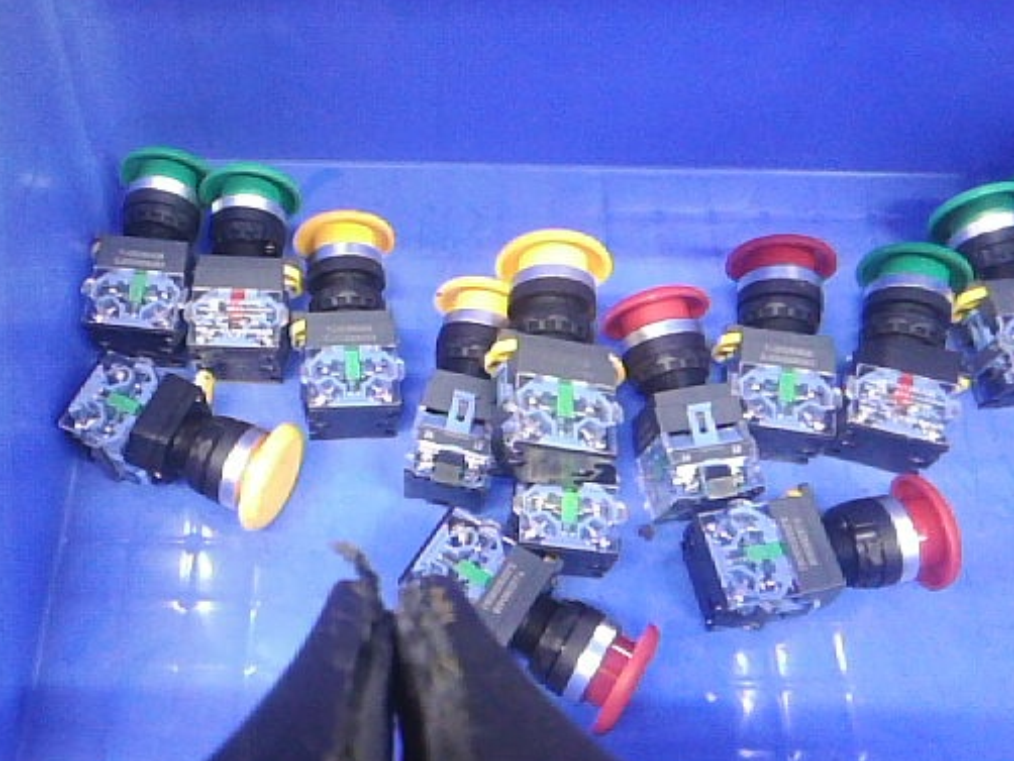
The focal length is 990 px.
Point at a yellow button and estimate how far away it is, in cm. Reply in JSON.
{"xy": [269, 479], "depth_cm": 33.0}
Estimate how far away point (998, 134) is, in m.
0.390
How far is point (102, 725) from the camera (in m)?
0.325
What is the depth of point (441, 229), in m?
0.400
